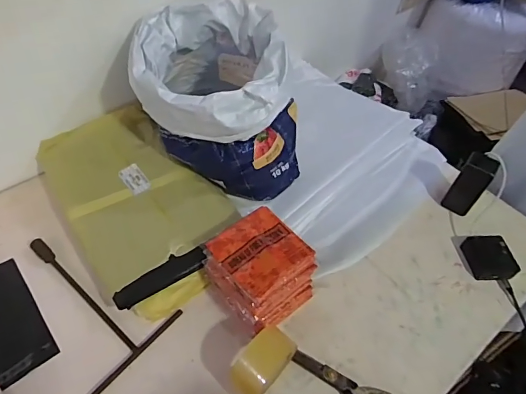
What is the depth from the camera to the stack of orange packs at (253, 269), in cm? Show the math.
Opposite edges: (229, 226), (295, 311)
Actual size parallel to the image plane ~ 17.7 cm
Apparent size = sqrt((295 - 229)**2 + (311 - 226)**2) = 108 px
Focal length ~ 400 px
Distance from the camera = focal length * actual size / apparent size = 400 * 17.7 / 108 = 65.6 cm
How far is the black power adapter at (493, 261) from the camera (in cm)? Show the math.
Opposite edges: (463, 258), (515, 258)
Actual size parallel to the image plane ~ 9.7 cm
Apparent size = 515 - 463 = 52 px
Distance from the camera = focal length * actual size / apparent size = 400 * 9.7 / 52 = 74.6 cm
